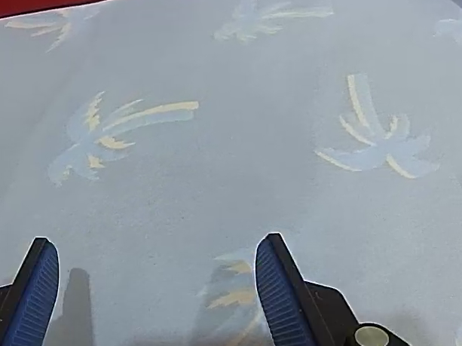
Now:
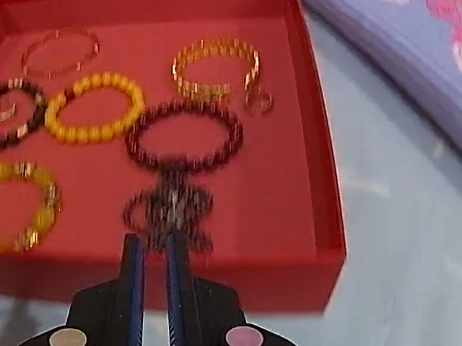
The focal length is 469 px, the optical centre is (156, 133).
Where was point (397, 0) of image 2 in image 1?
out of view
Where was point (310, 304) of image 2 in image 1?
out of view
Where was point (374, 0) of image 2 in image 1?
out of view
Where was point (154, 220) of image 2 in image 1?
out of view
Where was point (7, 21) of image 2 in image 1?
out of view
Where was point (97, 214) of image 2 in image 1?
out of view
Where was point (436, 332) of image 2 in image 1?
out of view
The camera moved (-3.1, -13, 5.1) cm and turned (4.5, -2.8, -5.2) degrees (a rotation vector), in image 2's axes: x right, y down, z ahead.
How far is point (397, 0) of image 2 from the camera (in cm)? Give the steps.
Match in image 1: out of view, so can't triangulate
Depth by eye ≈ 27.8 cm
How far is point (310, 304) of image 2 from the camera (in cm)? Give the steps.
Match in image 1: out of view, so can't triangulate
Depth by eye ≈ 17.3 cm
